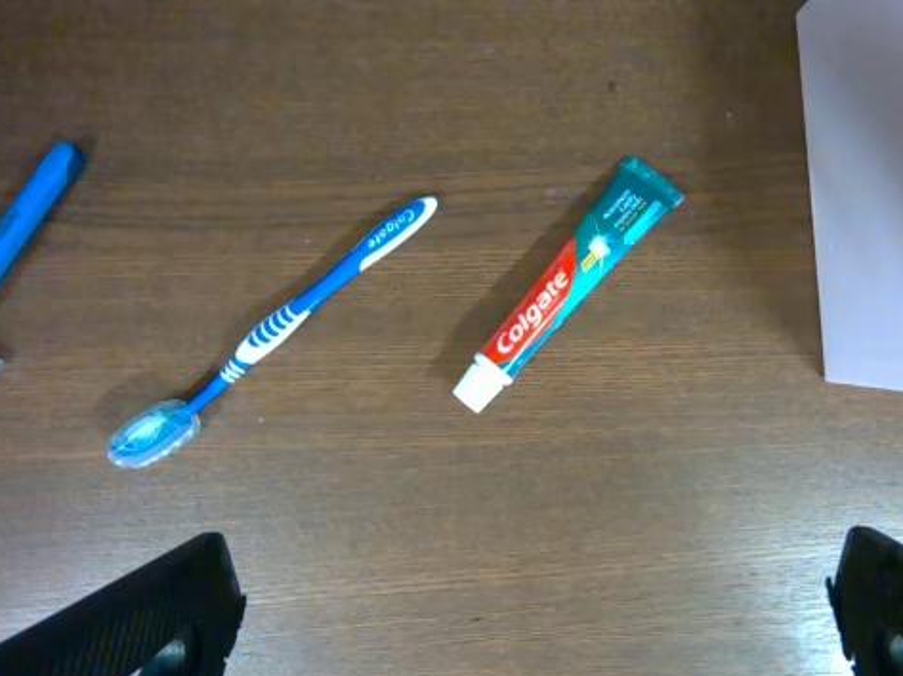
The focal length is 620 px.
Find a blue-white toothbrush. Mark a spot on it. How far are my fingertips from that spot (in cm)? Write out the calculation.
Where the fingertips would meet: pixel (534, 564), depth ≈ 9.5 cm
Blue-white toothbrush: pixel (161, 430), depth ≈ 28.0 cm
Forward = object depth - fingertip depth = 28.0 - 9.5 = 18.5 cm
Right of the fingertips ≈ -17.2 cm
Down from the fingertips ≈ 0.5 cm
Total distance = sqrt(forward^2 + right^2 + down^2) = sqrt(18.5^2 + (-17.2)^2 + 0.5^2) = 25.3 cm
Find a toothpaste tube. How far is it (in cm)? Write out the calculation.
Position in the image: (640, 199)
Edges: (454, 391), (659, 175)
Size in the image = sqrt((659 - 454)^2 + (391 - 175)^2) = 298 px
Real size ≈ 14.4 cm
Depth = focal length * real size / size in the image = 620 * 14.4 / 298 = 30.0 cm
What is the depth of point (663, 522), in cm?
31.1
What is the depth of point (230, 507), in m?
0.296
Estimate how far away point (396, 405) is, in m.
0.301
